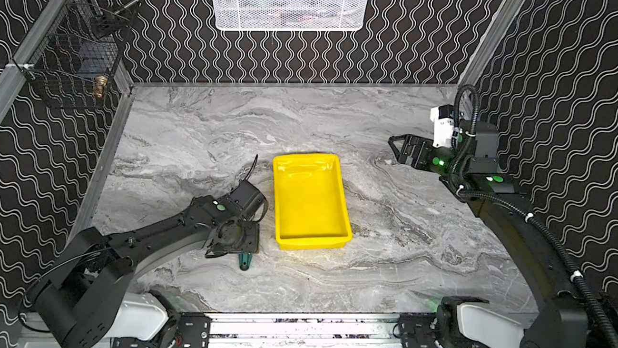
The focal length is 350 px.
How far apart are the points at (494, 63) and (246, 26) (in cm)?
79.2
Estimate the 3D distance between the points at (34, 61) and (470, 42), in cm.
119.6
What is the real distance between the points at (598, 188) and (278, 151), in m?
0.740
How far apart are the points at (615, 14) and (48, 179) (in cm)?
127.9
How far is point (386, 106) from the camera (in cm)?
117.9
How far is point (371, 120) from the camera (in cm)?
114.0
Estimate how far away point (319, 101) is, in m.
1.201
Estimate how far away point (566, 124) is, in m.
0.811
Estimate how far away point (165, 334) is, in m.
0.649
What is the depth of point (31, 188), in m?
0.801
